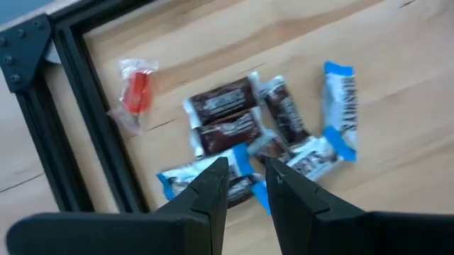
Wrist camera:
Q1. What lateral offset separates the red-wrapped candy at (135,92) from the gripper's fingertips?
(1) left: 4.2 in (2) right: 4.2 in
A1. 1

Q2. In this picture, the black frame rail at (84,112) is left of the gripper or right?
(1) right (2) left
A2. 2

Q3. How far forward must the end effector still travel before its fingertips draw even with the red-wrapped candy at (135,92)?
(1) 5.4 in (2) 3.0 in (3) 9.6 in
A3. 1

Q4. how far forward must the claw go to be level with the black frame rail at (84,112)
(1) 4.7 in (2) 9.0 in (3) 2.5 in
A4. 1

